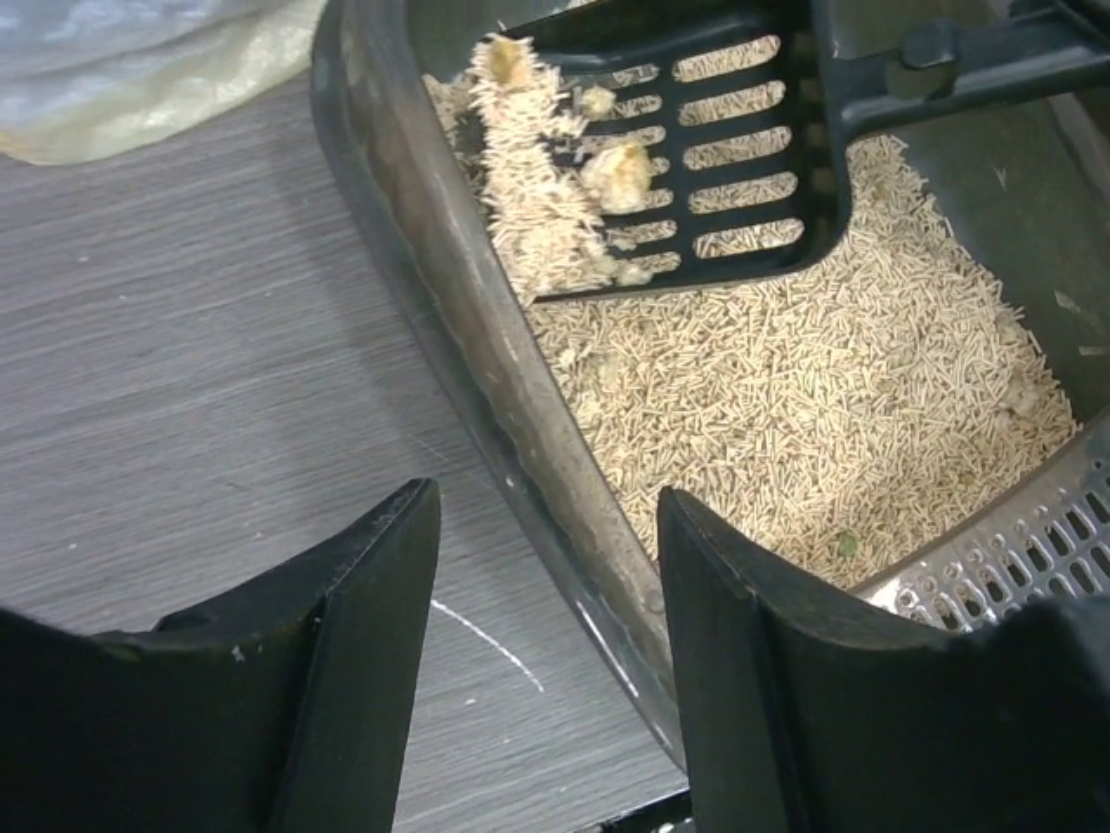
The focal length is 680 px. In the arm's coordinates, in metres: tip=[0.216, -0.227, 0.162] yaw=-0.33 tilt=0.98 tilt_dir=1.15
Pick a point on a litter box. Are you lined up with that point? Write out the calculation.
Litter box: at (1031, 221)
Going straight down, the gripper lands at: (513, 492)
Offset right in the picture ≈ 0.232 m
Offset up in the picture ≈ 0.122 m
Picture right, in the arm's axes = (cos(yaw), sin(yaw)) = (cos(-0.33), sin(-0.33)) = (0.946, -0.324)
Picture up, in the arm's axes = (-sin(yaw), cos(yaw)) = (0.324, 0.946)
Move = offset right × picture right + offset up × picture up = 0.232 × (0.946, -0.324) + 0.122 × (0.324, 0.946) = (0.259, 0.040) m
New position = tip + move = (0.216, -0.227) + (0.259, 0.040) = (0.475, -0.187) m
Length of the move = √(0.259² + 0.040²) = 0.262 m
Lined up (within 0.02 m)? 0.262 ≥ 0.02, so no
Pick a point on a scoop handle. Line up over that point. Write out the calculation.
Scoop handle: at (1046, 52)
Going straight down, the gripper lands at: (513, 492)
Offset right in the picture ≈ 0.132 m
Offset up in the picture ≈ 0.118 m
Picture right, in the arm's axes = (cos(yaw), sin(yaw)) = (cos(-0.33), sin(-0.33)) = (0.946, -0.324)
Picture up, in the arm's axes = (-sin(yaw), cos(yaw)) = (0.324, 0.946)
Move = offset right × picture right + offset up × picture up = 0.132 × (0.946, -0.324) + 0.118 × (0.324, 0.946) = (0.163, 0.069) m
New position = tip + move = (0.216, -0.227) + (0.163, 0.069) = (0.379, -0.158) m
Length of the move = √(0.163² + 0.069²) = 0.177 m
Lined up already (within 0.02 m)? 0.177 ≥ 0.02, so no
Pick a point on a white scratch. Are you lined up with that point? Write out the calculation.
White scratch: at (517, 663)
Going straight down, the gripper lands at: (513, 492)
Offset right in the picture ≈ 0.009 m
Offset up in the picture ≈ -0.074 m
Picture right, in the arm's axes = (cos(yaw), sin(yaw)) = (cos(-0.33), sin(-0.33)) = (0.946, -0.324)
Picture up, in the arm's axes = (-sin(yaw), cos(yaw)) = (0.324, 0.946)
Move = offset right × picture right + offset up × picture up = 0.009 × (0.946, -0.324) + (-0.074) × (0.324, 0.946) = (-0.015, -0.073) m
New position = tip + move = (0.216, -0.227) + (-0.015, -0.073) = (0.201, -0.300) m
Length of the move = √((-0.015)² + (-0.073)²) = 0.075 m
Lined up (within 0.02 m)? 0.075 ≥ 0.02, so no
